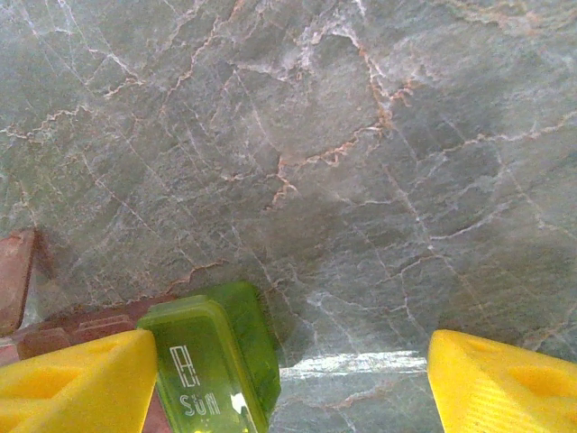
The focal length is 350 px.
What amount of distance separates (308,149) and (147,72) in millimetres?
56

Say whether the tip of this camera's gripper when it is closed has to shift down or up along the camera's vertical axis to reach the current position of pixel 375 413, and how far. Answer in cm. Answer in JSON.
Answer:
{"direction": "down", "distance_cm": 2.3}

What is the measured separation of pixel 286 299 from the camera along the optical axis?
105mm

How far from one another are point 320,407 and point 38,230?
4.91 inches

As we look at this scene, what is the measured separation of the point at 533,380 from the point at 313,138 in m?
0.07

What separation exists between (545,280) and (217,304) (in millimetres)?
79

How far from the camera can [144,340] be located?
0.09 meters

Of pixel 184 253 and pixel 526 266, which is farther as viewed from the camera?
pixel 184 253

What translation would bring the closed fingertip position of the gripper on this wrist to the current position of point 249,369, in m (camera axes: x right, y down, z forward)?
(-0.012, 0.007, 0.001)

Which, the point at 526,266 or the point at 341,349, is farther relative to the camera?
the point at 341,349

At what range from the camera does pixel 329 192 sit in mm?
94

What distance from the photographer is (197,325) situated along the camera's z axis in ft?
0.30

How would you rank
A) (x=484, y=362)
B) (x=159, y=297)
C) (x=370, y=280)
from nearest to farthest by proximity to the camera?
(x=484, y=362) → (x=370, y=280) → (x=159, y=297)

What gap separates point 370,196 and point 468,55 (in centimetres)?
3.8

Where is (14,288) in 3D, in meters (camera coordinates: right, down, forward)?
(-0.103, 0.028, 0.130)

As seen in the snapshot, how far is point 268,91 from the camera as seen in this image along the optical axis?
0.09m

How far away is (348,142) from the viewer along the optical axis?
89mm

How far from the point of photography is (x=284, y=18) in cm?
8.8

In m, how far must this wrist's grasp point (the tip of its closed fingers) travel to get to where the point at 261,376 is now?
0.01

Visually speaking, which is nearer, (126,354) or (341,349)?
(126,354)

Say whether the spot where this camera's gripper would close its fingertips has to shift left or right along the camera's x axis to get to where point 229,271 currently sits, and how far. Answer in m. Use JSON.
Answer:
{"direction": "left", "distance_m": 0.020}

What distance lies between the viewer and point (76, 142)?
0.397 feet

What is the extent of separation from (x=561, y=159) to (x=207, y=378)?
98mm

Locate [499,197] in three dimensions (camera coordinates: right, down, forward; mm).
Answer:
(47, -4, 80)

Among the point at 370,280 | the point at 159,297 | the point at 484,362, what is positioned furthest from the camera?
the point at 159,297

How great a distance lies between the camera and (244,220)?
104 millimetres

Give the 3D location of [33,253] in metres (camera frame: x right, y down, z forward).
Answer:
(-0.104, 0.016, 0.140)
